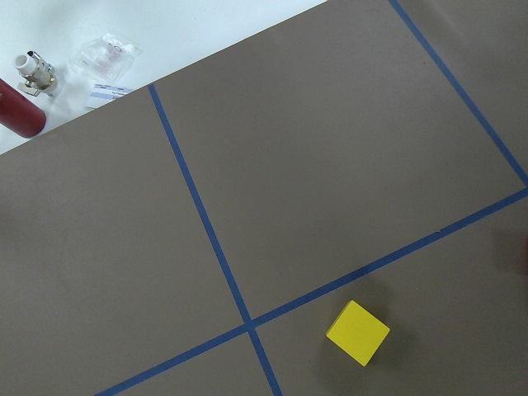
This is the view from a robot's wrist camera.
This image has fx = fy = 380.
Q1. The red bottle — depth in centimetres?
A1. 69.9 cm.

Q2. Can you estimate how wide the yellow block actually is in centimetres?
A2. 5.4 cm.

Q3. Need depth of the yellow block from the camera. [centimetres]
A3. 42.4 cm.

